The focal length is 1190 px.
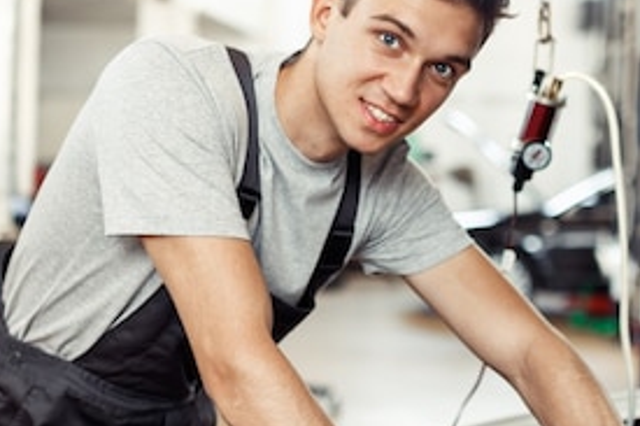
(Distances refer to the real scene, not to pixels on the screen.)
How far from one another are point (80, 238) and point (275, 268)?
25cm

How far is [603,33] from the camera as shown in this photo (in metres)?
11.6

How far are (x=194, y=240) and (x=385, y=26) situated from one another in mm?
330

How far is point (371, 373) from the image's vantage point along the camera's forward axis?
21.1 feet

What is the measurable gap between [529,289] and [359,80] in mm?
7543

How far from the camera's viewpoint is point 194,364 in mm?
1603

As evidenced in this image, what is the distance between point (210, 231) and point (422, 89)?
30cm

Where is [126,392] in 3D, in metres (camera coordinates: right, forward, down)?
(-0.25, 1.57, 0.23)

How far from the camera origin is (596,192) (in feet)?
25.8

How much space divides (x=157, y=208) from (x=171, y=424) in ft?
1.49

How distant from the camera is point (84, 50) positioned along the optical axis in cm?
1298

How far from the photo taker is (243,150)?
1.47 m

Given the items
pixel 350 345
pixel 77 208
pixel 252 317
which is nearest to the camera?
pixel 252 317

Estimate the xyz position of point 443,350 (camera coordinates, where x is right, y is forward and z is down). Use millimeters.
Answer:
(760, 7288, 845)

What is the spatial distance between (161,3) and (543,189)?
6.42m

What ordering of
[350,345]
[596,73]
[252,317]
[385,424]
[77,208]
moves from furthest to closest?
1. [596,73]
2. [350,345]
3. [385,424]
4. [77,208]
5. [252,317]

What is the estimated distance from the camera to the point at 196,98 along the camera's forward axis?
4.57 feet

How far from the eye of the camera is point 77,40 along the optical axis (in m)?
13.0

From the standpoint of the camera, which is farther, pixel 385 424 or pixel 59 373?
pixel 385 424

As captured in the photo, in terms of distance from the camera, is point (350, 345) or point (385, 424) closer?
point (385, 424)

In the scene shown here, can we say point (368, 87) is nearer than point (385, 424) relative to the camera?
Yes

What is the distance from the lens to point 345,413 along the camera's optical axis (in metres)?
5.37

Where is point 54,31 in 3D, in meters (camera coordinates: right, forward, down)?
(-2.84, 13.01, -1.95)
